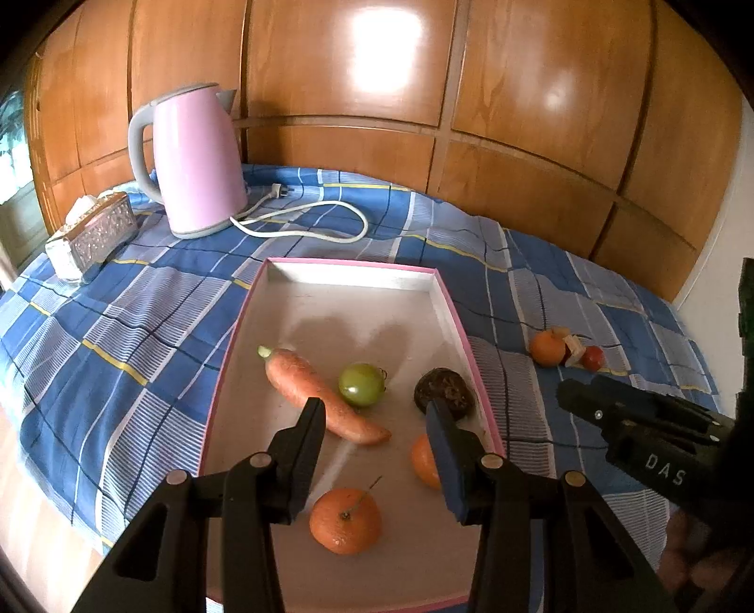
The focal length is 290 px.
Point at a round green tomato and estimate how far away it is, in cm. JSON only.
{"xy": [362, 382], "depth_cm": 19.5}
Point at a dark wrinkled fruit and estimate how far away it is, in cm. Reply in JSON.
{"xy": [446, 384], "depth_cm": 20.6}
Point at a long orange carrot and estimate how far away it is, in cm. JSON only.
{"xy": [291, 375], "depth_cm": 18.9}
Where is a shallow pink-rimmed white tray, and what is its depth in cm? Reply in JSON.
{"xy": [339, 311], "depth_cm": 28.1}
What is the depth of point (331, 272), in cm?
30.1
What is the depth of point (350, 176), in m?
0.47
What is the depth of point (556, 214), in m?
0.46
